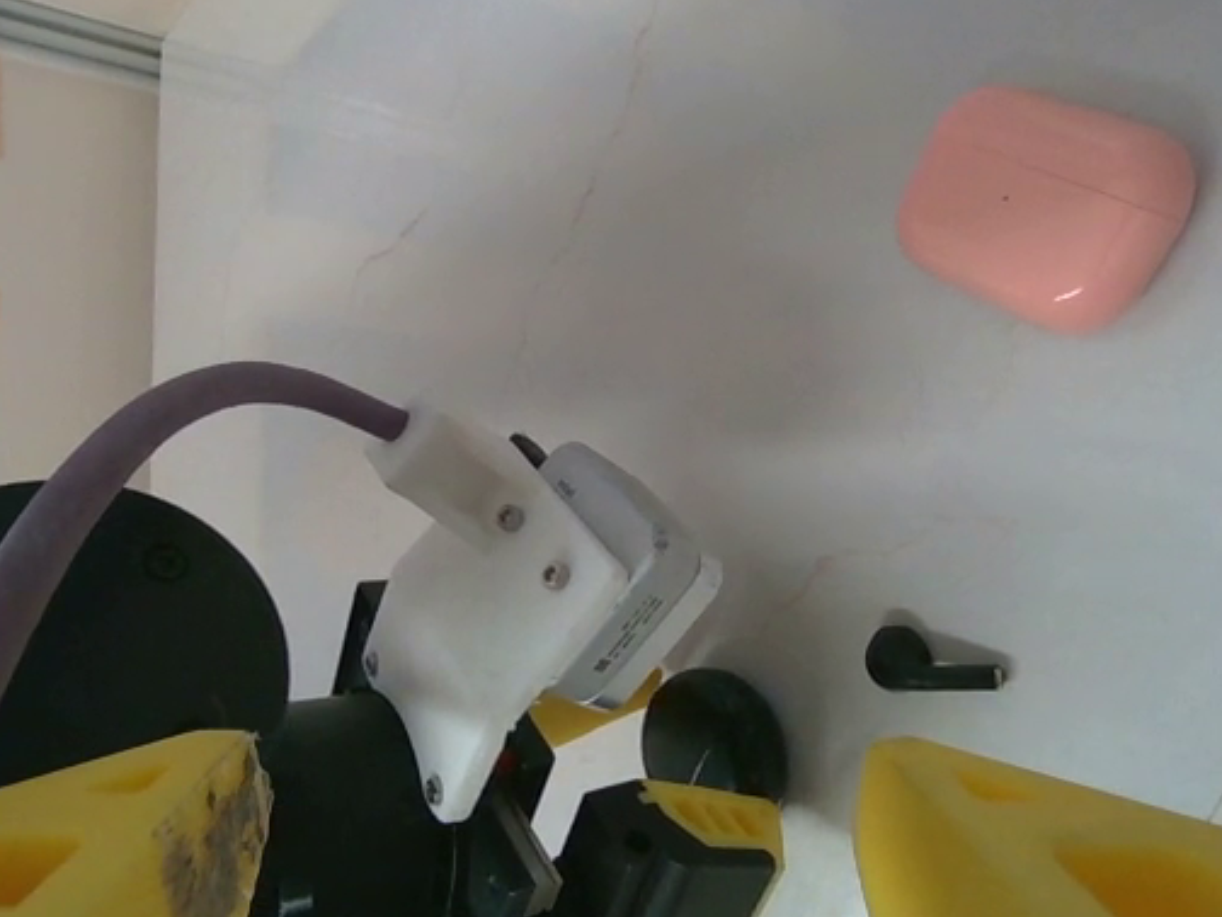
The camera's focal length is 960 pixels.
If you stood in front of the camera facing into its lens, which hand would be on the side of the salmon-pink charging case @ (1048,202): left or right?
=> Left.
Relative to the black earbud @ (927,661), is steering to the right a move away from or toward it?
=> Toward.
